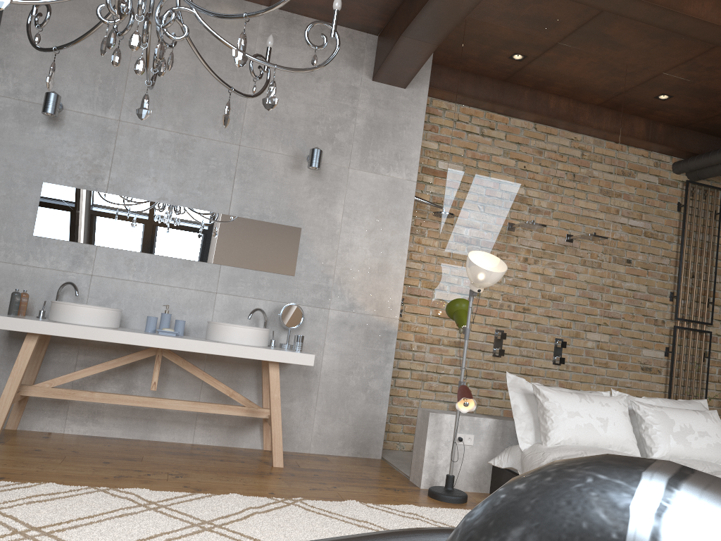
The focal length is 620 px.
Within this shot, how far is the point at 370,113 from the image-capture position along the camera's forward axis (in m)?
5.03

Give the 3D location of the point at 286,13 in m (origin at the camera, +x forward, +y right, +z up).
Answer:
(4.90, -0.58, 2.02)

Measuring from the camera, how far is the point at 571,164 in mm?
4783

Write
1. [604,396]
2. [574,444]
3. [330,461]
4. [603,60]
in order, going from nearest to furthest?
[574,444] < [604,396] < [330,461] < [603,60]

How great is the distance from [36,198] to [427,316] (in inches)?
126

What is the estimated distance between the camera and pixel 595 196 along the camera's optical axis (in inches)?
190

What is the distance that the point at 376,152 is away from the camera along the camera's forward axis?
503cm

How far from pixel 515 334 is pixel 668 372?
1.38 metres

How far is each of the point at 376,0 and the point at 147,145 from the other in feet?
6.49

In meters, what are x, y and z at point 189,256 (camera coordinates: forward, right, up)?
(4.58, -1.26, 0.10)

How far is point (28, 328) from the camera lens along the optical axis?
3.75m

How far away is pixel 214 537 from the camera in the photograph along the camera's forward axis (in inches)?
105

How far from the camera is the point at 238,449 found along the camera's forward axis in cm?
455

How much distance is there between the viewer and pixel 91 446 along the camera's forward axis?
401cm

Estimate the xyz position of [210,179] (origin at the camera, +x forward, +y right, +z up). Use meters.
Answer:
(4.66, -1.12, 0.68)

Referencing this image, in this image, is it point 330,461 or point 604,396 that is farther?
point 330,461

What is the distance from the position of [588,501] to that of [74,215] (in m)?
4.57

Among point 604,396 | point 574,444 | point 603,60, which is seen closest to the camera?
point 574,444

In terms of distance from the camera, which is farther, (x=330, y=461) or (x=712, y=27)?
(x=330, y=461)

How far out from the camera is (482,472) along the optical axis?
4.21m

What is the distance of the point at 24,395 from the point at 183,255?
1374 millimetres

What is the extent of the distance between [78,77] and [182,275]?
5.19 ft

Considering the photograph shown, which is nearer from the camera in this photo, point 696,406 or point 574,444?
point 574,444
